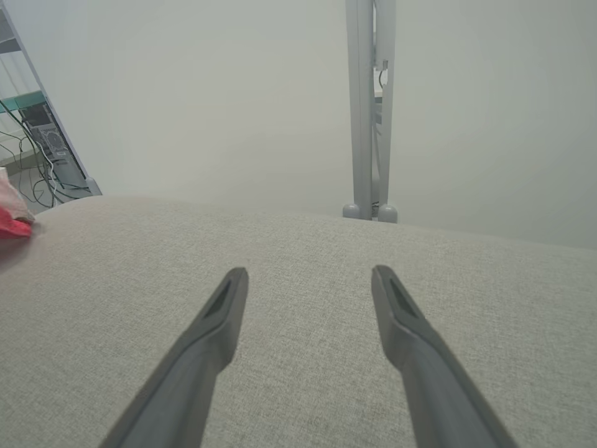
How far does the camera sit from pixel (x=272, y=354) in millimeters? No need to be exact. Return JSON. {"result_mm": 200}
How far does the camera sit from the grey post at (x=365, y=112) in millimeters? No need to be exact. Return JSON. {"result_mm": 573}
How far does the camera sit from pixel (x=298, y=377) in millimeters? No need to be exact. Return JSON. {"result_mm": 183}
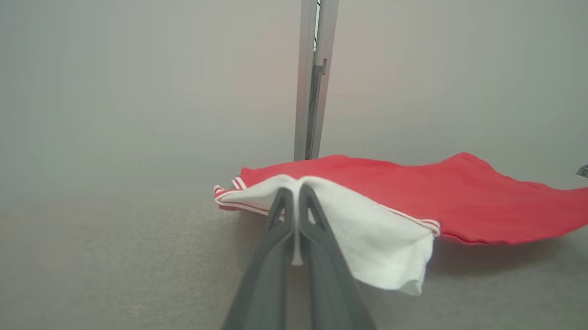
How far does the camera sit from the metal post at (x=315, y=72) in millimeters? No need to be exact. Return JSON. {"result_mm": 579}
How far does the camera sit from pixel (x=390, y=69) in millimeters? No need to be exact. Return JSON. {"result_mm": 593}
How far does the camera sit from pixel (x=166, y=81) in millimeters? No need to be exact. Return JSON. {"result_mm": 534}
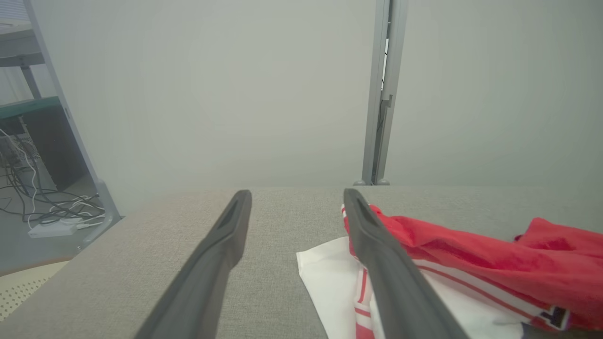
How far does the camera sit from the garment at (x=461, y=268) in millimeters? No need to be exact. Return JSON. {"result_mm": 216}
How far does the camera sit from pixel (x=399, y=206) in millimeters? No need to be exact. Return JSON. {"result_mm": 375}
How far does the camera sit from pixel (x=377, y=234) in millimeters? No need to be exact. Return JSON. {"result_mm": 80}
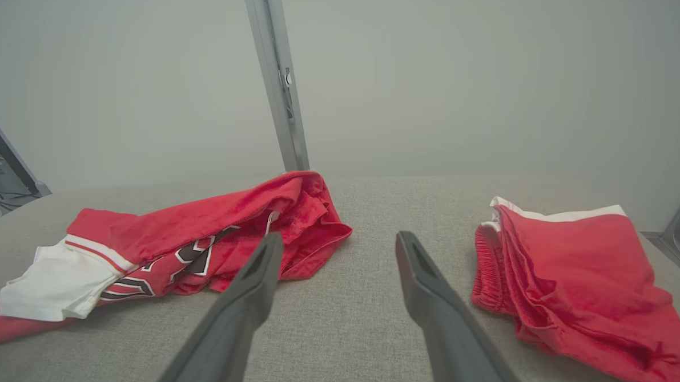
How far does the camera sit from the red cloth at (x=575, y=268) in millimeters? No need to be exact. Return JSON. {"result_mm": 219}
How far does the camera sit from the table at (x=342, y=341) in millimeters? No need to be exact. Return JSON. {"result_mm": 217}
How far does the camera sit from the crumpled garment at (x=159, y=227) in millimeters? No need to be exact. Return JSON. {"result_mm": 275}
